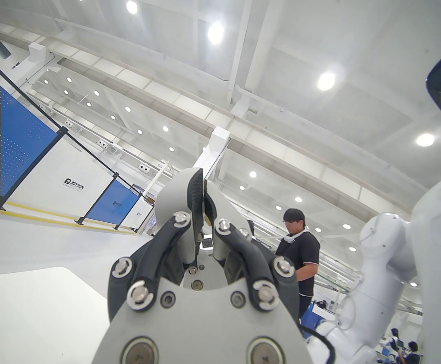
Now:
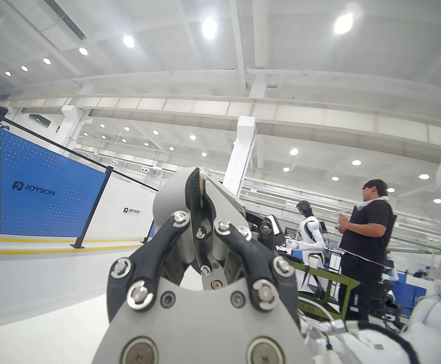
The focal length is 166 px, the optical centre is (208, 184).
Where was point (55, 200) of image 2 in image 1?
out of view
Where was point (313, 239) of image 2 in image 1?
hidden
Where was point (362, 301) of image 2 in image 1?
hidden
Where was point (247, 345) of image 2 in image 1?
on the gripper
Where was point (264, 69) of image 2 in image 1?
[250, 92]
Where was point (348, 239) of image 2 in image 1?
hidden
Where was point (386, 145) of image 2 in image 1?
[324, 192]
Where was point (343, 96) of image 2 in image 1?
[305, 141]
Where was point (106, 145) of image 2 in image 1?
[66, 102]
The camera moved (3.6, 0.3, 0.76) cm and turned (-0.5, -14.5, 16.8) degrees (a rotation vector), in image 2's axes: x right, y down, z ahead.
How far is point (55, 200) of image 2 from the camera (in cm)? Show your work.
Match in image 1: out of view, so can't triangulate
Depth ≈ 171.6 cm
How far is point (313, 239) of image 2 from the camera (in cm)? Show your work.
Match in image 1: hidden, so can't triangulate
Depth ≈ 203.3 cm
